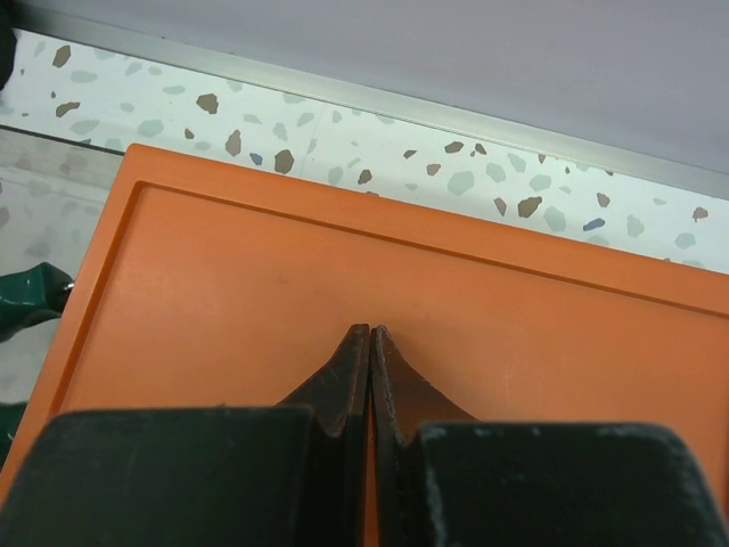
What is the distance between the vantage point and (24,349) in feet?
0.982

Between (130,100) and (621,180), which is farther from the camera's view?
(130,100)

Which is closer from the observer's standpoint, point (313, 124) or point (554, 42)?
point (554, 42)

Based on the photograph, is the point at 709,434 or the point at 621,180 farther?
the point at 621,180

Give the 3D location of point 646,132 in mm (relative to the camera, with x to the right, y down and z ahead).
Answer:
(195, -105, 316)

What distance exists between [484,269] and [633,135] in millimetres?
246

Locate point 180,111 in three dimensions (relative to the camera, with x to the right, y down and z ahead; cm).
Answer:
(-14.6, -12.8, 33.5)

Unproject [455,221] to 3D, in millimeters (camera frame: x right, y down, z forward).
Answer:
(28, -20, 155)

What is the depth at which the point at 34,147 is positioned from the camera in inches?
13.05

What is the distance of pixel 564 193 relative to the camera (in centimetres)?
31.4

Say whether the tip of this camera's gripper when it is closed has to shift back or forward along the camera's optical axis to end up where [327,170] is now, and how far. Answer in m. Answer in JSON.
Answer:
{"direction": "forward", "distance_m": 0.172}

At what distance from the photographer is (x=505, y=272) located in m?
0.154

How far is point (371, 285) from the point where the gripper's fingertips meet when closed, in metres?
0.017

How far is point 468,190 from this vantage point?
1.035 ft

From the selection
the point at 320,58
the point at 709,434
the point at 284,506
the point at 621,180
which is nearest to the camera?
the point at 284,506

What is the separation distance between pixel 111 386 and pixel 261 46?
0.952 feet

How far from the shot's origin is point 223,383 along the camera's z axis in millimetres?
149

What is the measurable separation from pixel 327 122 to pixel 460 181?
4.22 inches

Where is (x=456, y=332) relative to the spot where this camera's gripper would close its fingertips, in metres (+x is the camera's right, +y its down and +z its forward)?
(0.029, -0.001, 0.001)

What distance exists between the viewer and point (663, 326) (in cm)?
14.9

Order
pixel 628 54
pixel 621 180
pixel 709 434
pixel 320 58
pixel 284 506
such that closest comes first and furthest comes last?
pixel 284 506, pixel 709 434, pixel 628 54, pixel 621 180, pixel 320 58

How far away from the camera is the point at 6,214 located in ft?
1.052

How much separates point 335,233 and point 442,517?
0.442ft

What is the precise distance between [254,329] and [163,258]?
0.140 feet

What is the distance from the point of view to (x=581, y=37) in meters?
0.252

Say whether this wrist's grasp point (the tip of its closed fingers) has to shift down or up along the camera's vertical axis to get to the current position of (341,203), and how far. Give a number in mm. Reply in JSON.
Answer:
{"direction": "up", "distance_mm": 45}

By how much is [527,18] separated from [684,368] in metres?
0.205
